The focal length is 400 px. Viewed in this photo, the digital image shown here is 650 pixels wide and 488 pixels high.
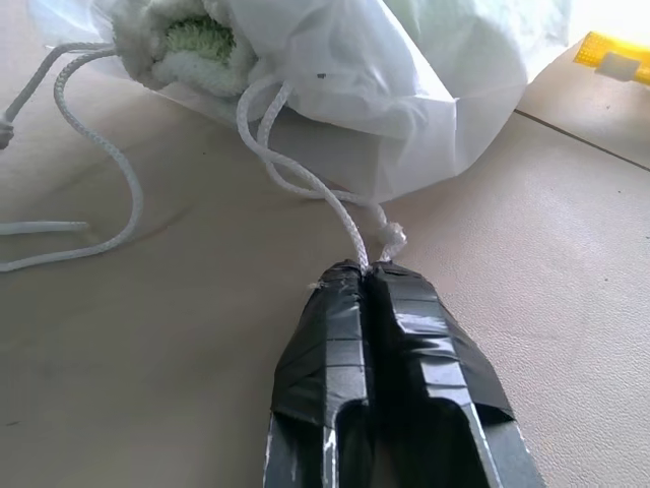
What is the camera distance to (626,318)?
0.101 metres

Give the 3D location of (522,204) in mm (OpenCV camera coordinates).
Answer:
(67, -12, 131)

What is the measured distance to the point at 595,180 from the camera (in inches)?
5.50

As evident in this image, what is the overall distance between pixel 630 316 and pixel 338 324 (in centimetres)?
8.4

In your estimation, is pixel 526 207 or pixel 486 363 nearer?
pixel 486 363

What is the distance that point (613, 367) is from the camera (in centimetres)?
9.3

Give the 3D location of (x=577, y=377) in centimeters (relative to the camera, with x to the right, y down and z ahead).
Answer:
(6.0, 3.1, 9.1)

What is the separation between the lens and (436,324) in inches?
2.65

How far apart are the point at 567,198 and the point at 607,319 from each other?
48 mm

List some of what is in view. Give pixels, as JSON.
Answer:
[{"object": "light-green towel", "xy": [190, 36]}]

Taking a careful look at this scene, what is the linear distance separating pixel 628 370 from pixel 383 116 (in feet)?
0.276

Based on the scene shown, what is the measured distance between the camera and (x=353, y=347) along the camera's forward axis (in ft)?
0.207

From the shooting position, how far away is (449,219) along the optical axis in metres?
0.126

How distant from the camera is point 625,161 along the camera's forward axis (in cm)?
14.7

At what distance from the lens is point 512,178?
0.462 feet

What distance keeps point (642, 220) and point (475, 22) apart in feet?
0.262

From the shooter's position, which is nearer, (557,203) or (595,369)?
(595,369)

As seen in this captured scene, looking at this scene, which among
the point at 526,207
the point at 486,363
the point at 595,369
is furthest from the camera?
the point at 526,207
